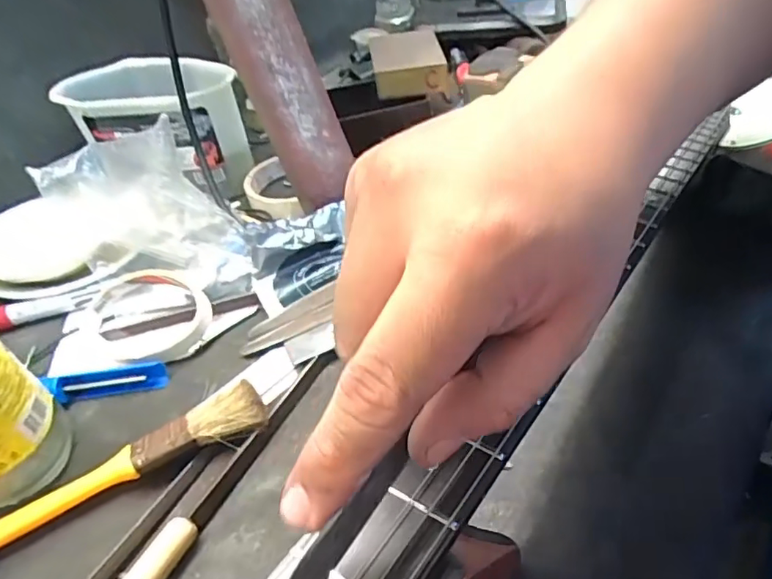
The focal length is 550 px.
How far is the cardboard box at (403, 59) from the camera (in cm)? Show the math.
Endpoints: (373, 72), (446, 60)
Physical size ≈ 7.5 cm
Apparent size = √((446 - 373)² + (72 - 60)²) = 74 px
Depth = focal length · physical size / apparent size = 550 · 7.5 / 74 = 55.7 cm
